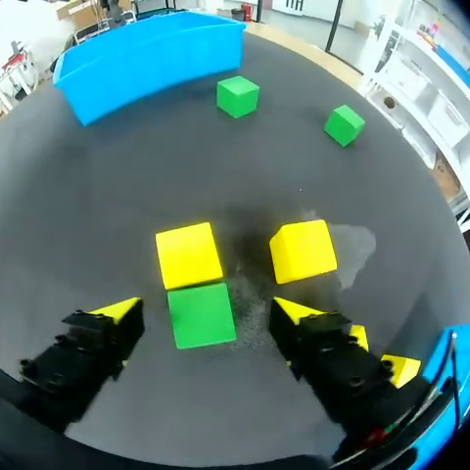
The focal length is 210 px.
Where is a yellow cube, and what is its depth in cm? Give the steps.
Position in the image: (186, 250)
Edge pixels: (159, 262), (216, 249)
Size in pixels = √((216 - 159)² + (262 - 249)²) = 58 px
Actual size ≈ 2.9 cm
Depth = focal length · actual size / size in pixels = 210 · 2.9 / 58 = 10.5 cm
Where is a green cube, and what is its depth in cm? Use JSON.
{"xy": [202, 317], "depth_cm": 9.1}
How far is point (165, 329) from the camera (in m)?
0.114
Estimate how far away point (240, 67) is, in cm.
21.9
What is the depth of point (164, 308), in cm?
11.8
